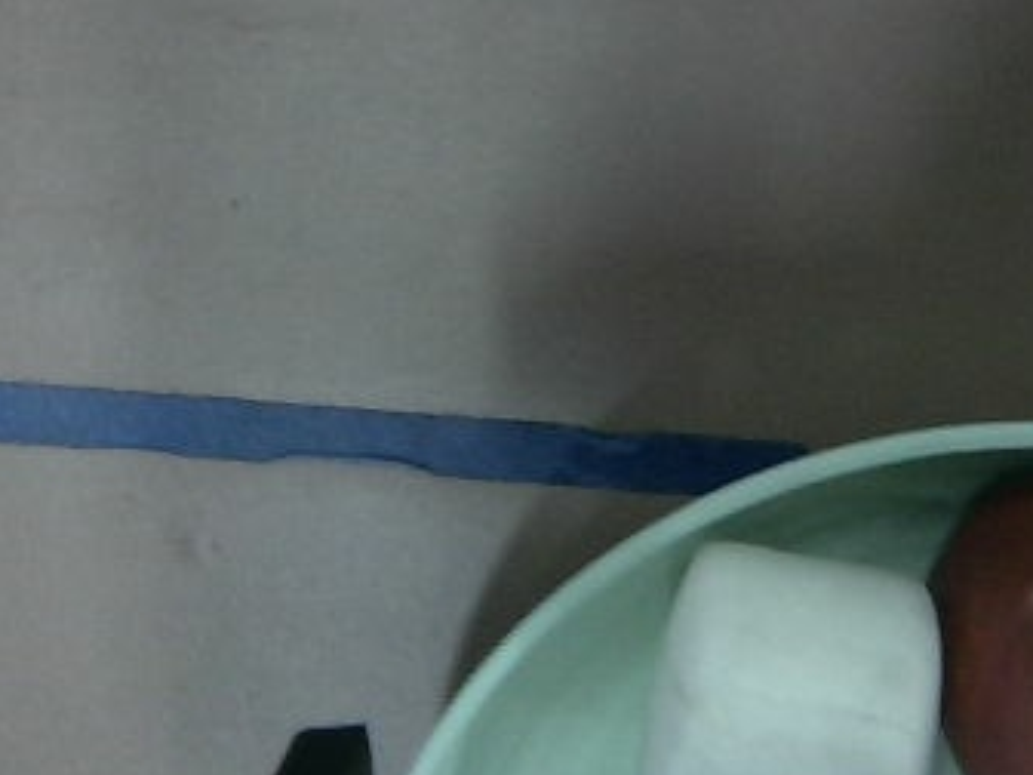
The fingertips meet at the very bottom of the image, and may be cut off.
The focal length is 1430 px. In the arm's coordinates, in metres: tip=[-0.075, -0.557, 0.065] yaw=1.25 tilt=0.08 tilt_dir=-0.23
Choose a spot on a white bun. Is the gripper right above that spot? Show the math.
White bun: pixel (788, 751)
Where the gripper would land: (785, 668)
Offset right in the picture ≈ 0.000 m
Offset up in the picture ≈ -0.010 m
Picture right, in the arm's axes = (cos(yaw), sin(yaw)) = (cos(1.25), sin(1.25)) = (0.315, 0.949)
Picture up, in the arm's axes = (-sin(yaw), cos(yaw)) = (-0.949, 0.315)
Move = offset right × picture right + offset up × picture up = 0.000 × (0.315, 0.949) + (-0.010) × (-0.949, 0.315) = (0.009, -0.003) m
Target = tip + move = (-0.075, -0.557) + (0.009, -0.003) = (-0.066, -0.560) m
Distance to move = √(0.009² + (-0.003)²) = 0.009 m
Lined up (within 0.02 m)? 0.009 < 0.02, so yes
